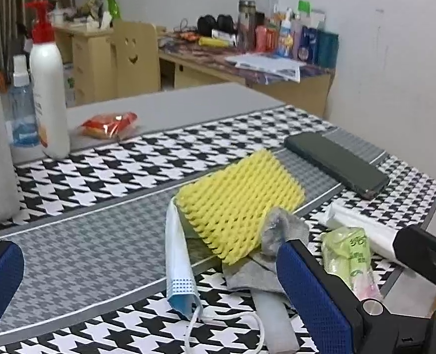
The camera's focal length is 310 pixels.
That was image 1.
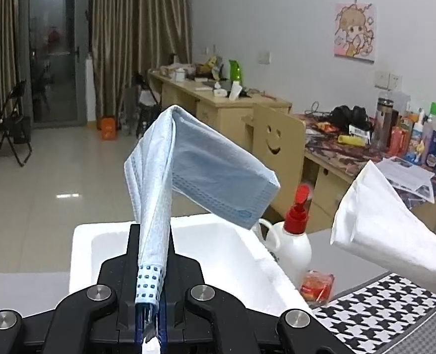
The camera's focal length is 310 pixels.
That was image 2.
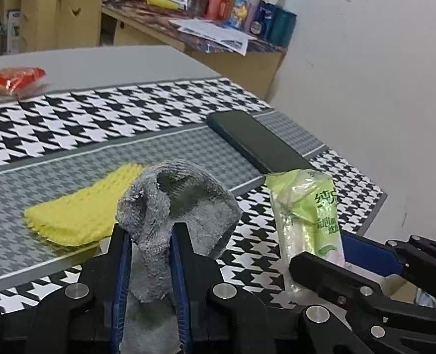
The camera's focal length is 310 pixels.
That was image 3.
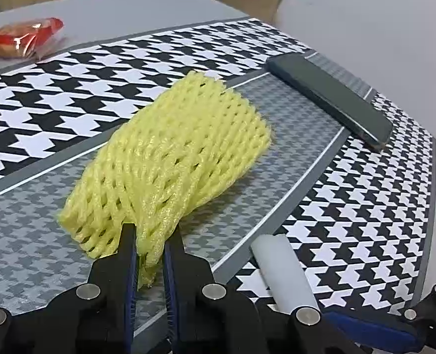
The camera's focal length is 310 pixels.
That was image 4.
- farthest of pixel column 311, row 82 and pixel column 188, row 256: pixel column 311, row 82
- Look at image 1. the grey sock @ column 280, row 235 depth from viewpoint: 0.22 m
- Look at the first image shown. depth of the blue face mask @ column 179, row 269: 0.19 m
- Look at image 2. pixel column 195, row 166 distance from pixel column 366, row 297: 0.44 m
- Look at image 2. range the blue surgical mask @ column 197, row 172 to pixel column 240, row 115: 1.72 m
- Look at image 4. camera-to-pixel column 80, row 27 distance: 0.29 m
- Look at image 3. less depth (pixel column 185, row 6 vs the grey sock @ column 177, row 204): the grey sock @ column 177, row 204
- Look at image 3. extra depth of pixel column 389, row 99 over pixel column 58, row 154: 0.67 m
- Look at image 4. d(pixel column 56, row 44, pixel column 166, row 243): 0.25 m
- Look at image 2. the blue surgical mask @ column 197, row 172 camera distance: 0.15 m
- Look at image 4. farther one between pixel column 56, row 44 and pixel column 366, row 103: pixel column 366, row 103
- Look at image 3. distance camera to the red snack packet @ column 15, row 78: 0.30 m
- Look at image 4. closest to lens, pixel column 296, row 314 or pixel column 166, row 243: pixel column 296, row 314
